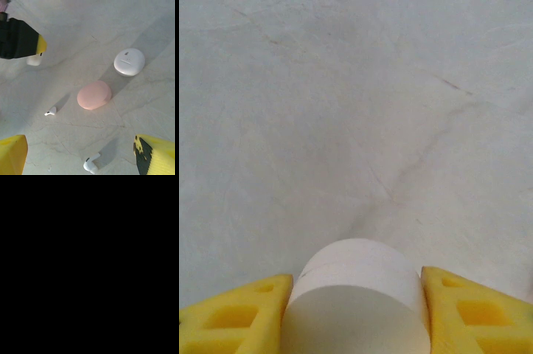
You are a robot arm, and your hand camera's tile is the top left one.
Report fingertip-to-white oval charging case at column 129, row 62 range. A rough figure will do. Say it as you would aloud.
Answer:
one hundred seventy-seven millimetres
